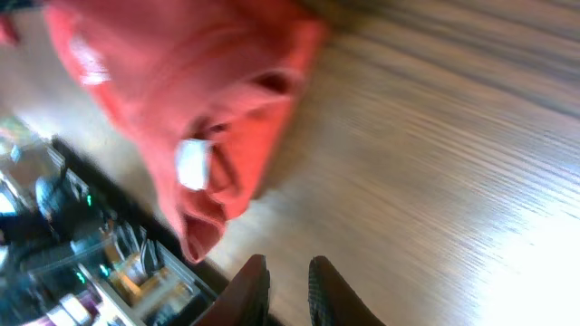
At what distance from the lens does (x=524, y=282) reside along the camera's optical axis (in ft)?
0.446

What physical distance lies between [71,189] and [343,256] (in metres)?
0.529

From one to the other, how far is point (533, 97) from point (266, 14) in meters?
0.109

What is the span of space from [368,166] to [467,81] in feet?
0.205

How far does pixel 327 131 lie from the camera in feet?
0.537

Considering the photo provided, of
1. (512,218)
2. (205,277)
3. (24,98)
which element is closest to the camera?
(512,218)

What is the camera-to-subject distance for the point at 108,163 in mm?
442

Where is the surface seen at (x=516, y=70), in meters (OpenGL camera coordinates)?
(0.080, 0.032, -0.101)

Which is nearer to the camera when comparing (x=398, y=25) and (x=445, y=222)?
(x=398, y=25)

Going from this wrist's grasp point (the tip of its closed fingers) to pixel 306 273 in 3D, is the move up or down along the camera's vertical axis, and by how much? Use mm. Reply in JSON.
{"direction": "down", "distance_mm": 60}

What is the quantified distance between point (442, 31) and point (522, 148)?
0.054 m

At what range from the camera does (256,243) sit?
0.904 ft

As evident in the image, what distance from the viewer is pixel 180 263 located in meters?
0.401

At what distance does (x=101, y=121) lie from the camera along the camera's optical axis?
14.65 inches

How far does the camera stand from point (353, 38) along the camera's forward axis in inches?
5.12

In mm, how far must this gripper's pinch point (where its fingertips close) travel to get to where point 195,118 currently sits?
78

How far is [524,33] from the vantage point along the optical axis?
3.76 inches

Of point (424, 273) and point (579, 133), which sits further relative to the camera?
point (424, 273)

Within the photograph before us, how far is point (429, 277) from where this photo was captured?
16.9cm

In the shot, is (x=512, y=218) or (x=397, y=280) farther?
(x=397, y=280)

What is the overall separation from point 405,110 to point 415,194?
1.76 inches

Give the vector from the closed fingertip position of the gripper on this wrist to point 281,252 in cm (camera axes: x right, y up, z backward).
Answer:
(-0.5, -4.4, -16.1)

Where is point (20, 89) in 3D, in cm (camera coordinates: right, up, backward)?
(-51.7, 14.1, -56.4)

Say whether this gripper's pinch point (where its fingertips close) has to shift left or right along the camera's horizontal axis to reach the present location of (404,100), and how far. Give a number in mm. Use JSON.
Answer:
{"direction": "right", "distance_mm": 52}

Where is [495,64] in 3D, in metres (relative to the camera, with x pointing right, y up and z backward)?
(0.074, 0.035, -0.104)

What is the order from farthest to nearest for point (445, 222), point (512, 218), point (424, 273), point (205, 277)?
point (205, 277) > point (424, 273) > point (445, 222) > point (512, 218)

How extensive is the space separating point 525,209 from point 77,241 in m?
0.533
